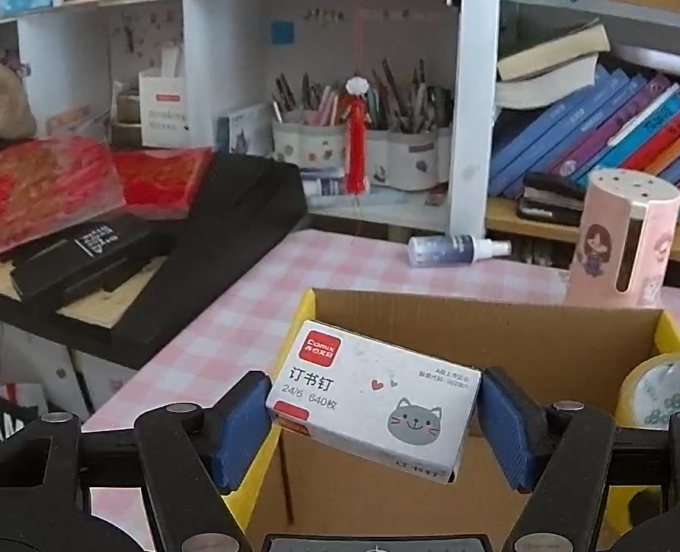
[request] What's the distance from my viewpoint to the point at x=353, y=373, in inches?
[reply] Along the camera's viewing axis, the point at x=353, y=373 is 5.5 inches out.
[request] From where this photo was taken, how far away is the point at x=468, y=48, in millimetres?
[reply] The distance between the lens and the point at x=468, y=48 is 557 millimetres.
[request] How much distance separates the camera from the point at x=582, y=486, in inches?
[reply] The point at x=582, y=486 appears at a camera distance of 2.8 inches.
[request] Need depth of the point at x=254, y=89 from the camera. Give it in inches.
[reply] Measured from the camera, the point at x=254, y=89 is 35.8 inches away.
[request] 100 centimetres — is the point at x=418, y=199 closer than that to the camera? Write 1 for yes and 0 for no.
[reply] 1
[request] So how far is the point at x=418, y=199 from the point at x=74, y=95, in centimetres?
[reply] The actual distance between the point at x=418, y=199 and the point at x=74, y=95 is close to 72.0 centimetres.
